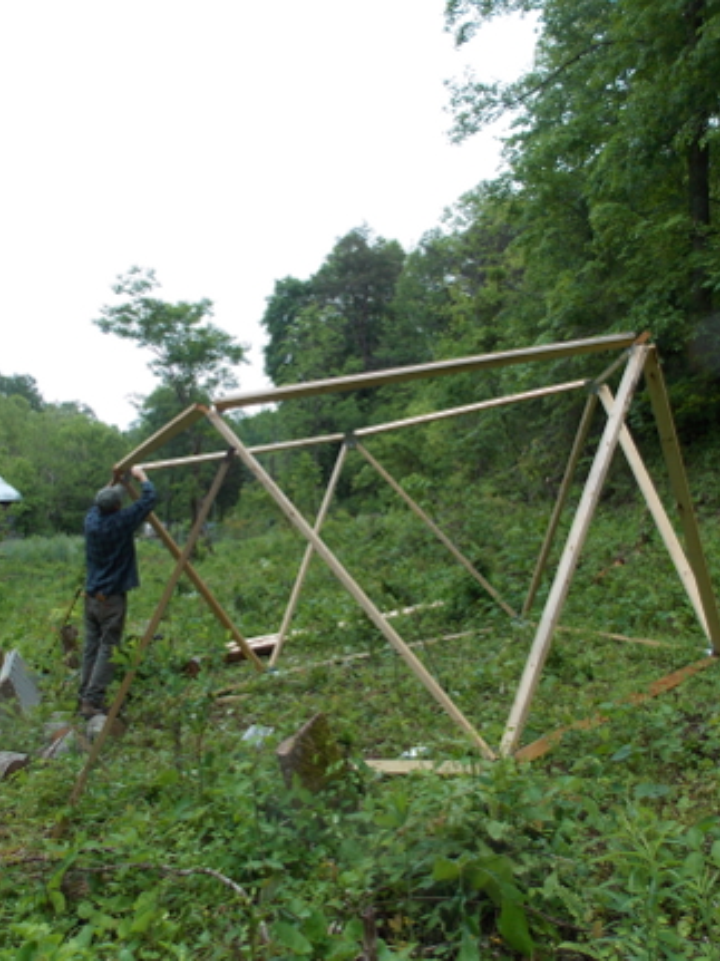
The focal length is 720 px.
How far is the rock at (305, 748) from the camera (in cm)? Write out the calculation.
Edge pixels: (283, 779), (335, 736)
True size ≈ 28.0 cm
Size in pixels = √((335 − 283)² + (779 − 736)²) = 67 px
Depth = focal length × true size ÷ size in pixels = 720 × 28.0 ÷ 67 = 300.9 cm
